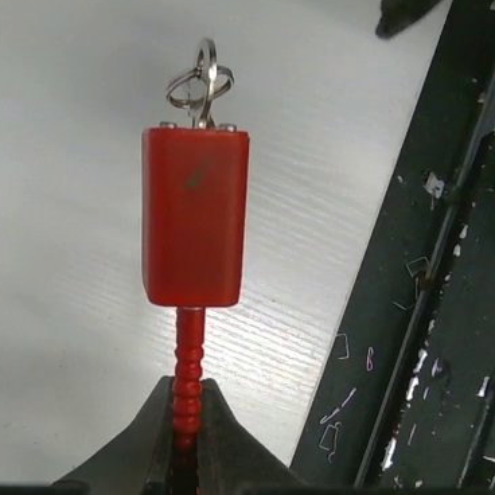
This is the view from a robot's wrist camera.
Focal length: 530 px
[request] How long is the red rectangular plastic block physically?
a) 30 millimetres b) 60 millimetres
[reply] a
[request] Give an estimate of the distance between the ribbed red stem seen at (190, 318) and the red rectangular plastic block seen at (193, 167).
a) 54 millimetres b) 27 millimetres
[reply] b
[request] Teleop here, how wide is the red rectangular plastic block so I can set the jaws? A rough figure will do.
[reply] 17 millimetres.
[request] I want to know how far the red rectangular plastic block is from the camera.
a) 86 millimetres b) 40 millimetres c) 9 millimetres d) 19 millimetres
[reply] a
